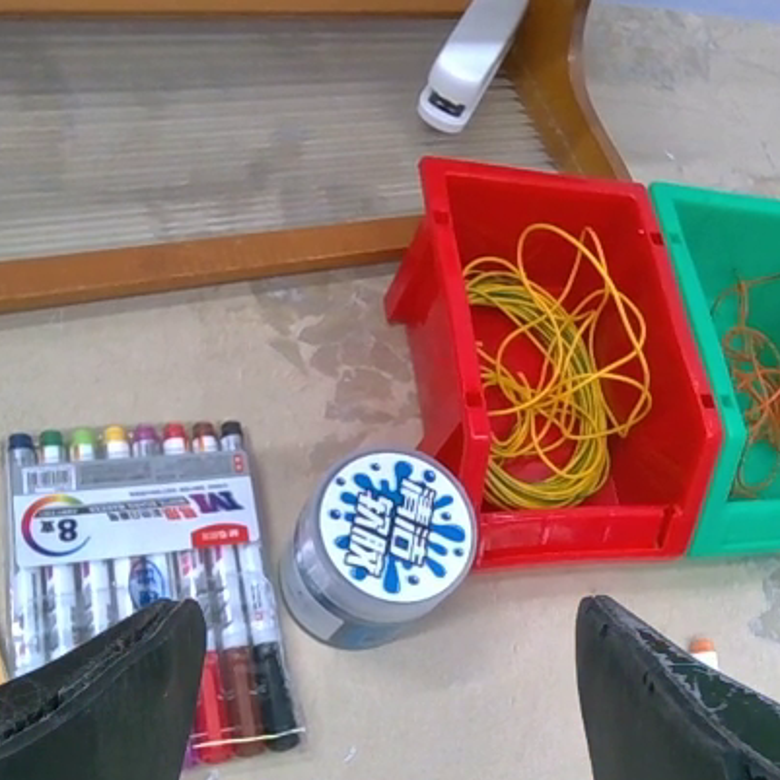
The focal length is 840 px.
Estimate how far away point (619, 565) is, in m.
0.41
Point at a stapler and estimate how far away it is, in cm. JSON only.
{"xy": [473, 59], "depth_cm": 44.4}
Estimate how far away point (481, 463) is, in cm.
33.0
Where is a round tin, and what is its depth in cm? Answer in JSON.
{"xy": [376, 547], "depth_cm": 30.2}
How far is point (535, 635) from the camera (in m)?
0.39
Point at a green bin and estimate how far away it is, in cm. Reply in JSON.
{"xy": [683, 253], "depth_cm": 40.0}
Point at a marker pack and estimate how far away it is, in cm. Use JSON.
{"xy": [139, 565], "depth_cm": 32.8}
